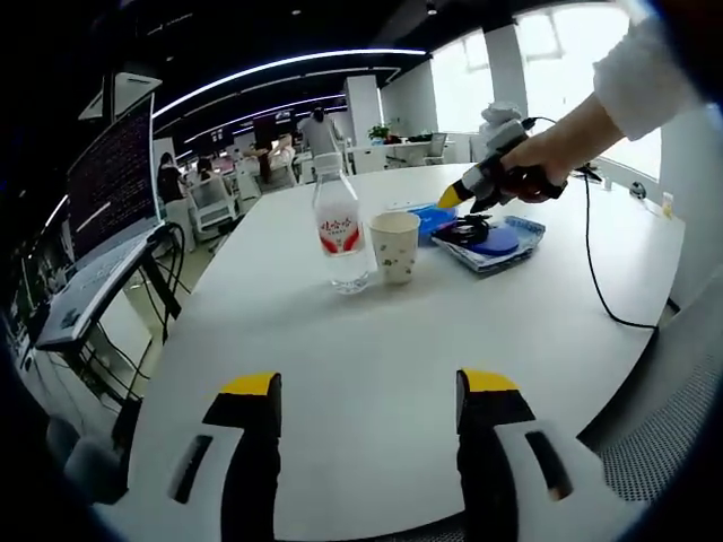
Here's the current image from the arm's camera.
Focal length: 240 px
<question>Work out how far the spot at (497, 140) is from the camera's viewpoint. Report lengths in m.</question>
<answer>0.25</answer>
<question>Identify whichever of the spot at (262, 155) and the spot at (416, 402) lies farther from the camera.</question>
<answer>spot at (262, 155)</answer>
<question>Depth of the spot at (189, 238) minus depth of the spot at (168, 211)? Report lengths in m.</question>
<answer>0.35</answer>
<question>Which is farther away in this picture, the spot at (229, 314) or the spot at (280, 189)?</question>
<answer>spot at (280, 189)</answer>
